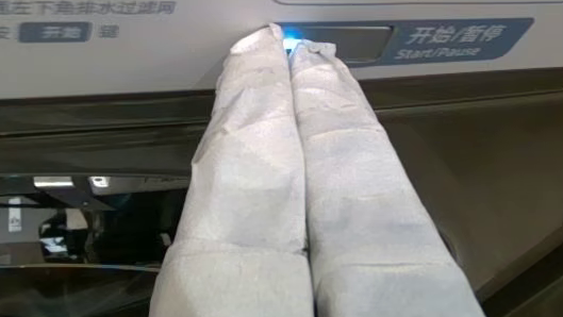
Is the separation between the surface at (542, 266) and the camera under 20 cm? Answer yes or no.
no
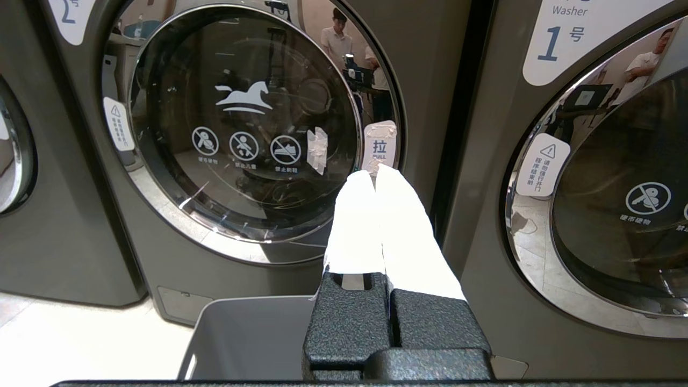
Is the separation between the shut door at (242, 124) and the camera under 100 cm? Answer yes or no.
yes
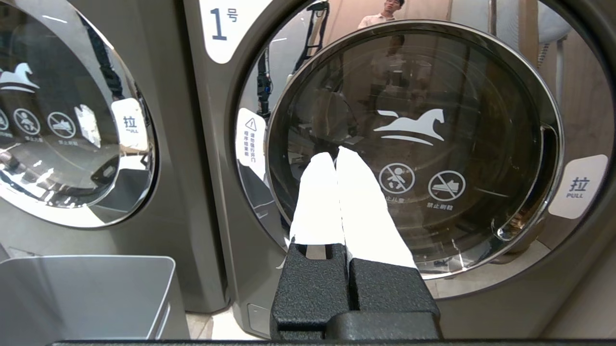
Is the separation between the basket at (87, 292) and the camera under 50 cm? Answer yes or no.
no
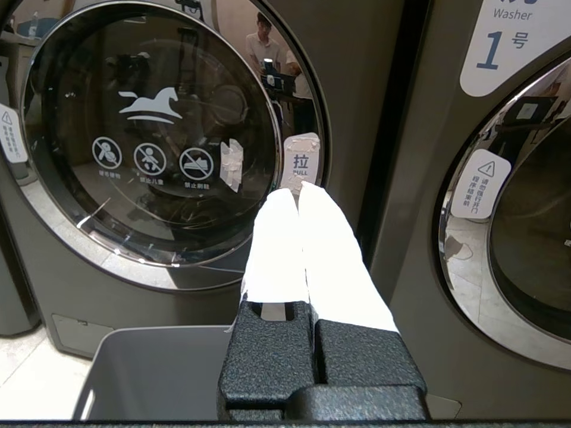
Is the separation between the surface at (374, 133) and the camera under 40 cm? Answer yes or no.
no
